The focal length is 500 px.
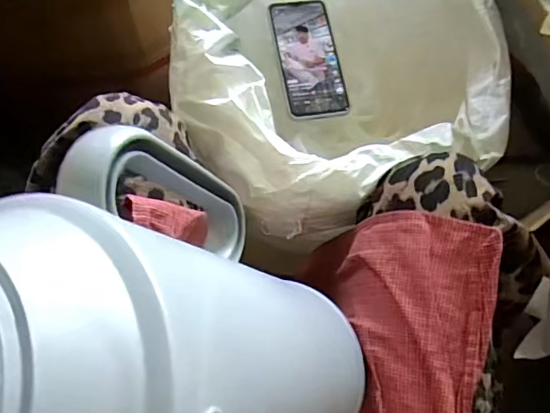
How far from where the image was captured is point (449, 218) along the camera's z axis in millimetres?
421

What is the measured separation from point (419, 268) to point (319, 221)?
14.1 cm

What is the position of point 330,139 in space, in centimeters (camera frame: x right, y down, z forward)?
(6.7, -8.1, 60.6)

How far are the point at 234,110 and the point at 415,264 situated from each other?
224 millimetres

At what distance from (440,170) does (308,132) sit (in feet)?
0.617

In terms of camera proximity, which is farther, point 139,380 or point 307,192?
point 307,192

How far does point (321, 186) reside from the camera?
494 millimetres

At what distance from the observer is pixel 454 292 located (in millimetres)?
409

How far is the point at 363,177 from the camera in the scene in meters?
0.507

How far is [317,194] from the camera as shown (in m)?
0.497

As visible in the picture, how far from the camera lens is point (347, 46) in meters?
0.628

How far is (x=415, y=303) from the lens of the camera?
409 millimetres

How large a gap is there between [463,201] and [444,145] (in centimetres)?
10.9

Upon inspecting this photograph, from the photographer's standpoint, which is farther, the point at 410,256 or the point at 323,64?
the point at 323,64

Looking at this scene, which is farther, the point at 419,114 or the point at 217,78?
the point at 419,114

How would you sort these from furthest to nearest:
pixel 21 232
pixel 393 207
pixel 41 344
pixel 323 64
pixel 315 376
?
1. pixel 323 64
2. pixel 393 207
3. pixel 315 376
4. pixel 21 232
5. pixel 41 344

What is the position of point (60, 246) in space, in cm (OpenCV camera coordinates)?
(-7.2, 1.4, 16.9)

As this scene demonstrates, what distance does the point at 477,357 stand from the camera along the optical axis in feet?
1.290

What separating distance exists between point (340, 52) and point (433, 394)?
1.369 feet

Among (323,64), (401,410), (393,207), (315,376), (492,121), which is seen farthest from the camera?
(323,64)

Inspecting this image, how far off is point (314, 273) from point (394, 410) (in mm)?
178

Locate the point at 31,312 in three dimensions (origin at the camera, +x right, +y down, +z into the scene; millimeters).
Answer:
(-70, 30, 144)

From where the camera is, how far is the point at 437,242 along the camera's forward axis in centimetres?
42.1
